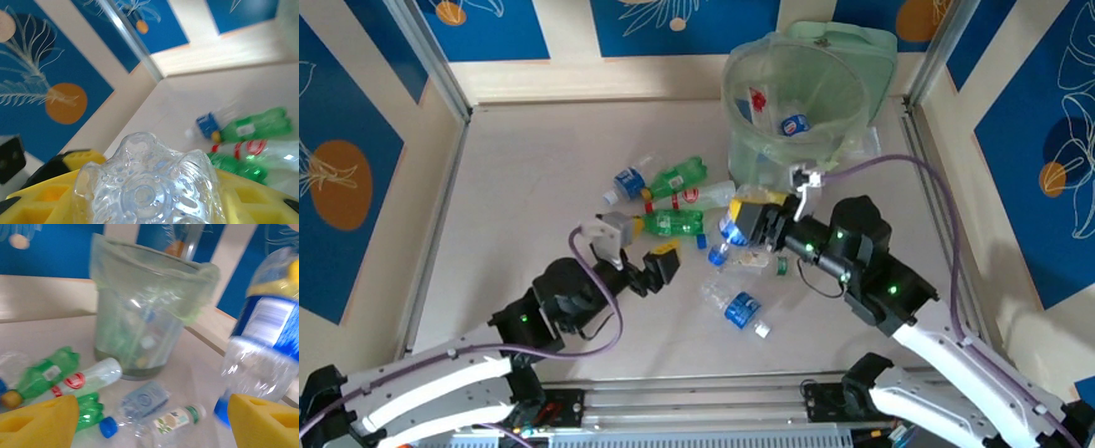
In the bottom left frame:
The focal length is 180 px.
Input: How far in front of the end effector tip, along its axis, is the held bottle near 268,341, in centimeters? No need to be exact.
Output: Roughly 6 cm.
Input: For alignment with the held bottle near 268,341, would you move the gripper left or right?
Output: Right for the held bottle near 268,341.
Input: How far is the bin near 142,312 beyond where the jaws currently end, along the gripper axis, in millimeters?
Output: Looks like 274 mm.
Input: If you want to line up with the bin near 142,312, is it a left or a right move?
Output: Confirmed: left.
